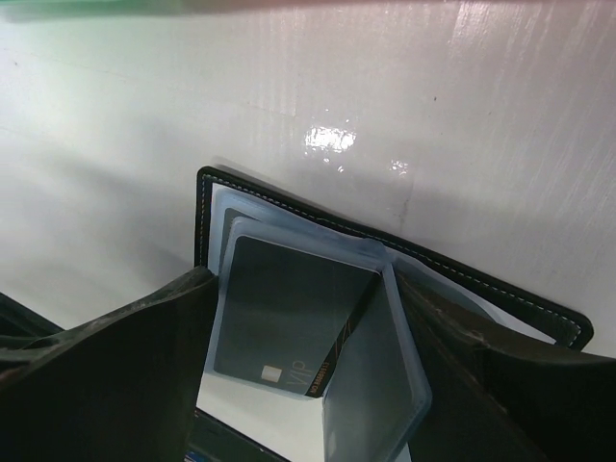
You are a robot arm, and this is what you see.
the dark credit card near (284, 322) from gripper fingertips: 2.3cm
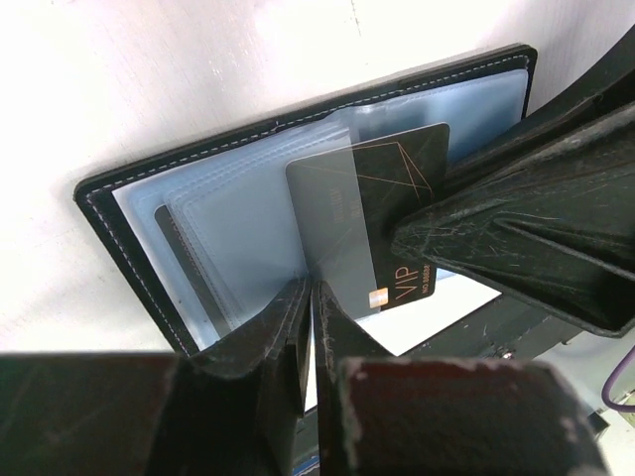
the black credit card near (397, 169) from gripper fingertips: 5.4cm
